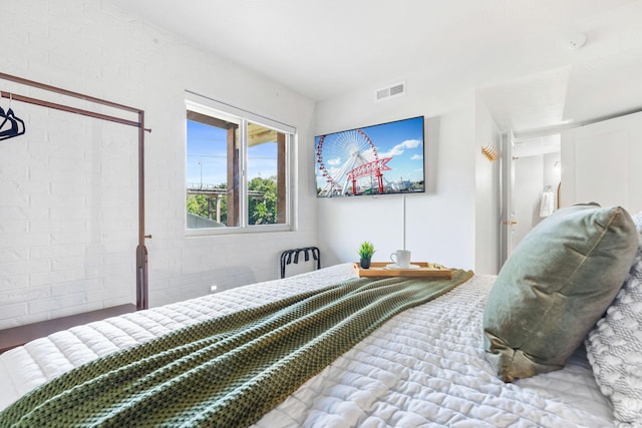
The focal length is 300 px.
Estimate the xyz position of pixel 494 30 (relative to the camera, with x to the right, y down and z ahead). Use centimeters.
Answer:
(140, -148, 245)

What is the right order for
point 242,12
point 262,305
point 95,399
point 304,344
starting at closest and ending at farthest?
point 95,399
point 304,344
point 262,305
point 242,12

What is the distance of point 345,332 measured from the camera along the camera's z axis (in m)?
0.89

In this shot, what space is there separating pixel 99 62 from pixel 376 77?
2.47m

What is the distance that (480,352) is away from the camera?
0.80 meters

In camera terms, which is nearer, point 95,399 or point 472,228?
point 95,399

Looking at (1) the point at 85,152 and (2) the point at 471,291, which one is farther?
(1) the point at 85,152

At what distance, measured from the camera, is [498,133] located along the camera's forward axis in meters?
4.01

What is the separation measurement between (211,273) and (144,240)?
26.3 inches

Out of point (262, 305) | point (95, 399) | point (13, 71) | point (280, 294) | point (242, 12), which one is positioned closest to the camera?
point (95, 399)

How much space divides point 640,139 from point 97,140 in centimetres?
477

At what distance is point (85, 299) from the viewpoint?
79.0 inches

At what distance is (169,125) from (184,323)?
6.57ft

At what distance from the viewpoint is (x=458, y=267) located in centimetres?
293

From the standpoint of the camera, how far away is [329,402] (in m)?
0.61

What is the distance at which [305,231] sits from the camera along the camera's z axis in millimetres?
3785

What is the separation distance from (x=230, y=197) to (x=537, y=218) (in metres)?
5.46

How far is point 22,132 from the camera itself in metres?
1.62

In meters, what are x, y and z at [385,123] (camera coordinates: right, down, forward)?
(0.69, -0.96, 3.22)

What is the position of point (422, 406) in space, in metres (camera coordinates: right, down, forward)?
(0.20, 0.37, 0.59)

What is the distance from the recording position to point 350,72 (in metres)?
3.17

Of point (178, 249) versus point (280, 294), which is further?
point (178, 249)

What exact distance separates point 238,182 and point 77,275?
1.54 m
